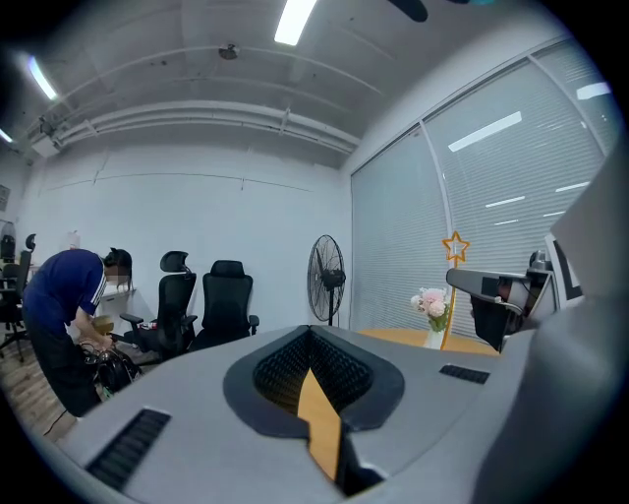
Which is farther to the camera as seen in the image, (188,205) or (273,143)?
(273,143)

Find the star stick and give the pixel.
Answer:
[454, 249]

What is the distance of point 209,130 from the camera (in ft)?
5.078

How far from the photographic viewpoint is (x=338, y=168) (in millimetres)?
2266

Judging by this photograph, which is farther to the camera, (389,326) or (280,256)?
(280,256)

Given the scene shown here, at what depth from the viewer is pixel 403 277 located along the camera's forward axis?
1155 millimetres

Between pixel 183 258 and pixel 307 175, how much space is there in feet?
6.143

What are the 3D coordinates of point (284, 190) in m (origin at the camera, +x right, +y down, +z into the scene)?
(-0.395, -0.836, 1.889)

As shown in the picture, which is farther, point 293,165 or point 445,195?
point 293,165

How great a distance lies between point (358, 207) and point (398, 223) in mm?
680

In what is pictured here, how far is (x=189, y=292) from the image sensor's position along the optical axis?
46.94 inches

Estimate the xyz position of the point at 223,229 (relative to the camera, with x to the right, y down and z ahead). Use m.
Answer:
(-1.051, -0.266, 1.566)

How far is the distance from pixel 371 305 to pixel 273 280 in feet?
3.761

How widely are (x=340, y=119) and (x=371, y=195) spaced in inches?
65.47

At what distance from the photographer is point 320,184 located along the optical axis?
2103 mm

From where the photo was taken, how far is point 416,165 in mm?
1045

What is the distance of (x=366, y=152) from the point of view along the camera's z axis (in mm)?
1646

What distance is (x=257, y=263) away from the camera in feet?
5.529
